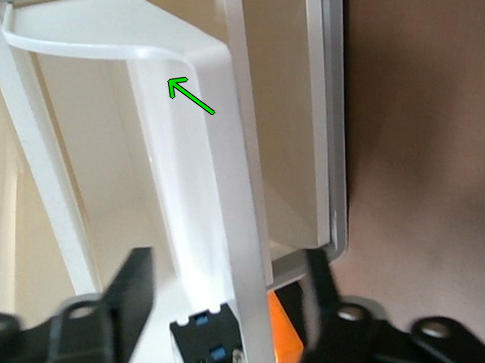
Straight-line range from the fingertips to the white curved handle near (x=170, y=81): 7.9 centimeters.
